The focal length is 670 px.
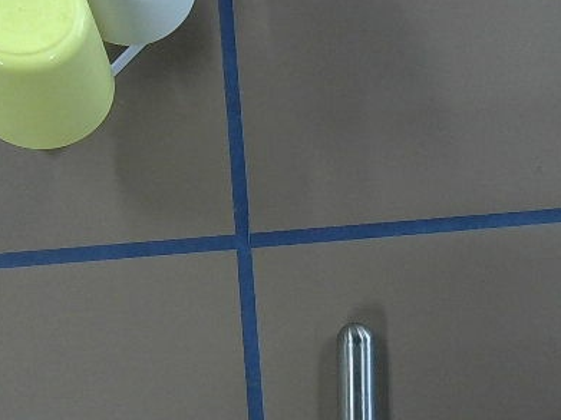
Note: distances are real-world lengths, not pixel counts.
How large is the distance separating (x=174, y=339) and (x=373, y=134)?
0.621ft

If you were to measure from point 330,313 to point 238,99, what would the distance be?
0.156m

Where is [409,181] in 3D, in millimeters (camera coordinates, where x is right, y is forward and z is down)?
(87, 446, -19)

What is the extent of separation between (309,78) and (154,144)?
11.3 centimetres

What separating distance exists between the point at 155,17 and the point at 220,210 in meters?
0.138

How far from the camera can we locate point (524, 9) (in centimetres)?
45.7

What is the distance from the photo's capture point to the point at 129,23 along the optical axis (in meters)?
0.352

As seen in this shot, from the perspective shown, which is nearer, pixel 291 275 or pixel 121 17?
pixel 121 17

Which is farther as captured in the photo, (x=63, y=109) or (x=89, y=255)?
(x=89, y=255)

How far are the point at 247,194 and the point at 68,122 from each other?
0.136m

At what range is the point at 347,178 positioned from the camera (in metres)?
0.447

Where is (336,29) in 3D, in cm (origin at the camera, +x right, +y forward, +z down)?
(3.8, 45.6, -12.4)

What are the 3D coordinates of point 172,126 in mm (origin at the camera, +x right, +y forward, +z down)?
(-72, 450, -56)

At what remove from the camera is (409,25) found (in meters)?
0.456

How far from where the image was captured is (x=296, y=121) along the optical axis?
450mm

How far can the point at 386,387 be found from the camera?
43.4cm

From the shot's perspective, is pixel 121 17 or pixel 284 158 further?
pixel 284 158

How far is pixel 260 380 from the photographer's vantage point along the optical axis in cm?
43.5

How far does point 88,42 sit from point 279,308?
0.210 m

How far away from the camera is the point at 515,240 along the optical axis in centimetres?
44.3

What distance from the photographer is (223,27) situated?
0.456 metres
